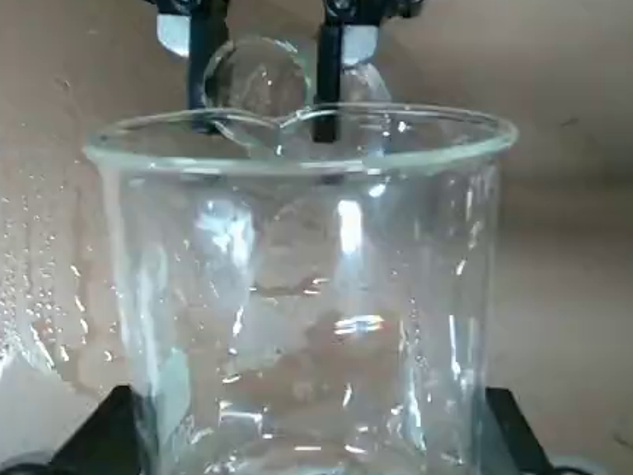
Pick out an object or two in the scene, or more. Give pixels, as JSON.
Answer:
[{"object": "tipped beaker", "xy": [309, 307]}]

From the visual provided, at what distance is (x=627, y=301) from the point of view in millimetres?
339

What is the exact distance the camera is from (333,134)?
18.6 centimetres

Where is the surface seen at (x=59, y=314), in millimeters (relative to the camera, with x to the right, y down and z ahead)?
(-158, 47, 360)

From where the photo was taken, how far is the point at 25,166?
0.34m

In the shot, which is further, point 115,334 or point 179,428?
point 115,334

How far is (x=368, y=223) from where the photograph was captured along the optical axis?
23.5 centimetres

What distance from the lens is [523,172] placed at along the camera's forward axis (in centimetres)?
32.9

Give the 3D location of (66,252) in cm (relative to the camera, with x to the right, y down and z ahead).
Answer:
(-15.1, 0.9, 35.3)

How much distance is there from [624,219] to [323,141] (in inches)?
9.09

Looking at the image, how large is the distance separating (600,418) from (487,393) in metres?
0.27

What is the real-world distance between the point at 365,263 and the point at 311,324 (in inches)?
1.34

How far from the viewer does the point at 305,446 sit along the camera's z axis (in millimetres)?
214

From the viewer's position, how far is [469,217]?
29.5 cm

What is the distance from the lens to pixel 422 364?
26.6cm

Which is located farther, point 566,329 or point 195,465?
point 566,329

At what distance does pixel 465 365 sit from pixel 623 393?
132 millimetres

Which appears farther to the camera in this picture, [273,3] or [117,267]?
[117,267]
